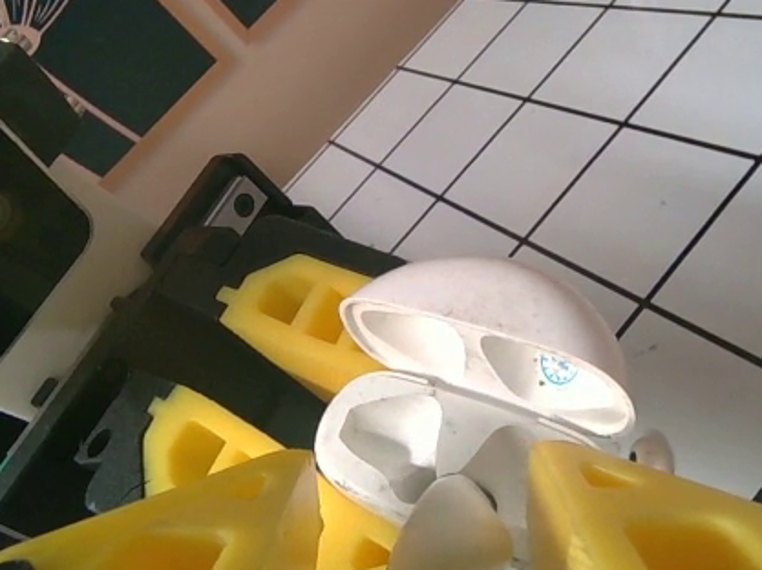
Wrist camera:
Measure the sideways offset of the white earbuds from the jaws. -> Estimate: 0.4 cm right.
